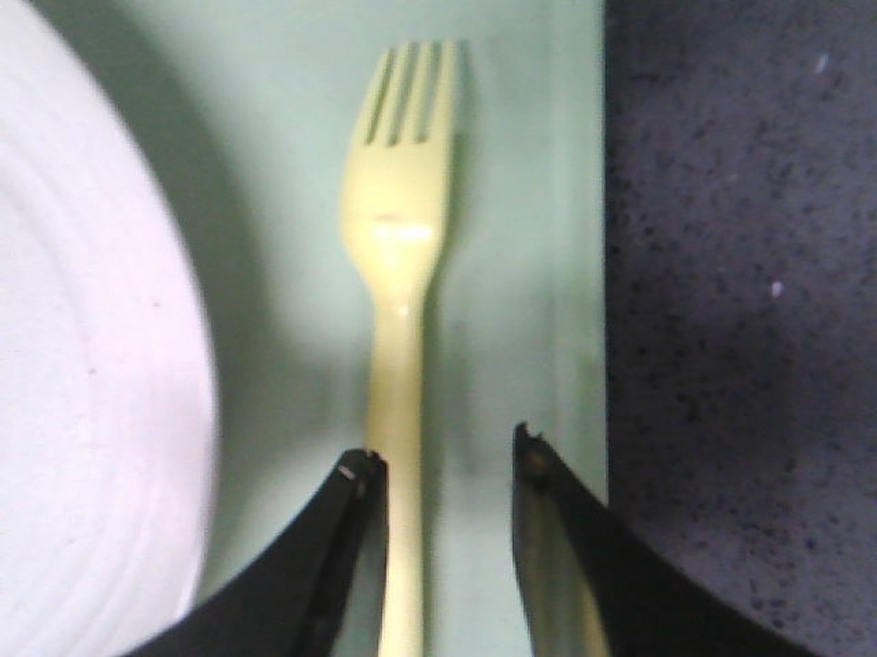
Q1. Which one's nearer to the gripper jaws — the fork @ (398,174) or the plate @ (107,409)?
A1. fork

